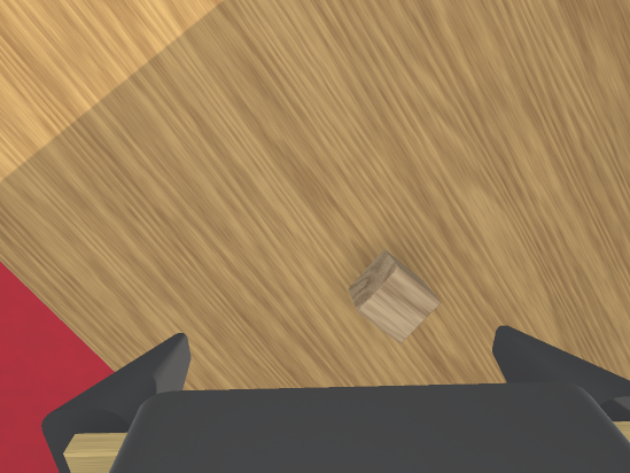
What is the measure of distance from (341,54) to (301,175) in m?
0.091

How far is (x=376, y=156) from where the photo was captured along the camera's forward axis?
0.324 m

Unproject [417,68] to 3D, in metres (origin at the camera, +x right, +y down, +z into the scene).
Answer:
(0.075, -0.123, 0.309)

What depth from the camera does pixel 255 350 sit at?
36.2 cm

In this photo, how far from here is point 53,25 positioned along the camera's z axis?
28.2 cm

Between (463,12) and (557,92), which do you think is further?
(557,92)

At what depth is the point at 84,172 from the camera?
12.17 inches

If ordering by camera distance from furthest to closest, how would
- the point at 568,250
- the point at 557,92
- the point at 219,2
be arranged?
the point at 568,250, the point at 557,92, the point at 219,2

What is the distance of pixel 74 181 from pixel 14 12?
0.116 meters

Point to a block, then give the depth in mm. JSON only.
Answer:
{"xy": [393, 296], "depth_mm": 307}

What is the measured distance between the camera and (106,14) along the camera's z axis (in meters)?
0.283

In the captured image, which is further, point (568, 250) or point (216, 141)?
point (568, 250)

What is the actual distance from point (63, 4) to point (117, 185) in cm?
12.4

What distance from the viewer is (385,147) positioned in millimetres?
323

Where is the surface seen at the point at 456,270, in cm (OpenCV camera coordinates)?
(12.2, 3.0, 35.6)

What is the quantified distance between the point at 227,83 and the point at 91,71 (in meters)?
0.096

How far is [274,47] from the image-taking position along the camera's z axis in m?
0.297

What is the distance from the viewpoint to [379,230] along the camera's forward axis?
0.341 metres
